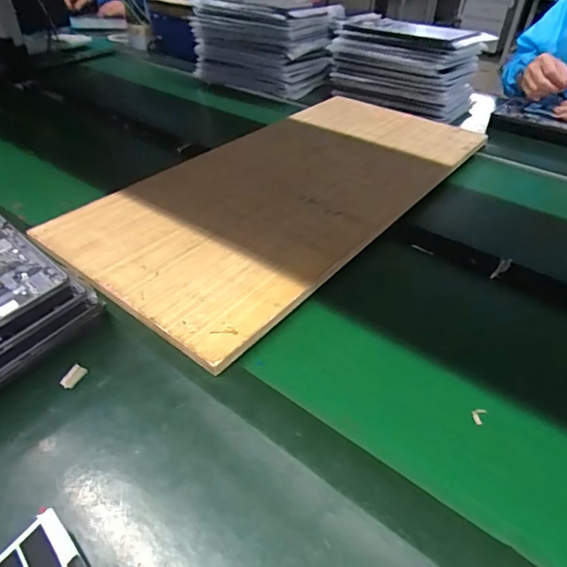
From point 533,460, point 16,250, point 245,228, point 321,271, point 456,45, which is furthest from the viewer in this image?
point 456,45

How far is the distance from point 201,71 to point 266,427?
0.983 meters

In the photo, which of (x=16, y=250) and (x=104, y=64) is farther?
(x=104, y=64)

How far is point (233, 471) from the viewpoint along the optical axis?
0.349 m

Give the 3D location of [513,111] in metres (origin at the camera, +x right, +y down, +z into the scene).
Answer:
(0.488, -0.364, 0.933)

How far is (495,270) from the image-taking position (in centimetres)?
53.9

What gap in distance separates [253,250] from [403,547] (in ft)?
1.132

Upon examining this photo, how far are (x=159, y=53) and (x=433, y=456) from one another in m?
1.333

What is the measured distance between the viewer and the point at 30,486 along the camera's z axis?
1.137 feet

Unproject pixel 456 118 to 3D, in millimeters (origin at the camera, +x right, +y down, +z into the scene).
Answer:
(374, -354, 948)

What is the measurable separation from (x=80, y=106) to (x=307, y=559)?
1.056 m

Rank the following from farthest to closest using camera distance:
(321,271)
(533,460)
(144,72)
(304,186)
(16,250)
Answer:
1. (144,72)
2. (304,186)
3. (321,271)
4. (16,250)
5. (533,460)

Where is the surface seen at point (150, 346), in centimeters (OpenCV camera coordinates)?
(-13.3, 6.3, 43.8)

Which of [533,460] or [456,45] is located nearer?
[533,460]

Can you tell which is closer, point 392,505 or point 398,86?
point 392,505

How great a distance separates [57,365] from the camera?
0.420m

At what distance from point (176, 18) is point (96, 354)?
3.863 feet

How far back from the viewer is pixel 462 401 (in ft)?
1.338

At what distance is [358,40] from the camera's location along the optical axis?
0.934m

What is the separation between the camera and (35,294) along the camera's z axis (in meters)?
0.390

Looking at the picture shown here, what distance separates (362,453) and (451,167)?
53.1cm

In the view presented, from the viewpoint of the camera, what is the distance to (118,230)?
565 millimetres

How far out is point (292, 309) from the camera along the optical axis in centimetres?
47.8
